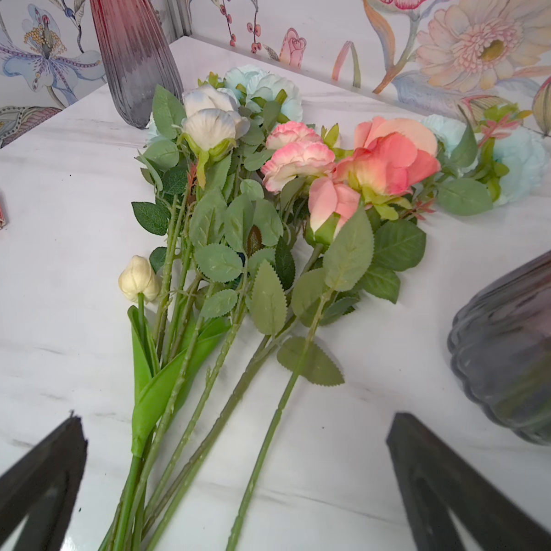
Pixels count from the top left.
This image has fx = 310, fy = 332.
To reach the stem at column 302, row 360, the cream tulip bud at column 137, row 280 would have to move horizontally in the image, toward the right.
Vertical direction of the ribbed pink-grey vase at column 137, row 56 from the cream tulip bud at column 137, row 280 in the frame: up
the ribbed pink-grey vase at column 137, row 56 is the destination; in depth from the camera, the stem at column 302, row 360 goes farther
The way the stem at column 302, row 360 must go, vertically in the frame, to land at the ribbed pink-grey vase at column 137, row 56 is up.
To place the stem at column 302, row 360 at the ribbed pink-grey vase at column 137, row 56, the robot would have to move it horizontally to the left in the image.
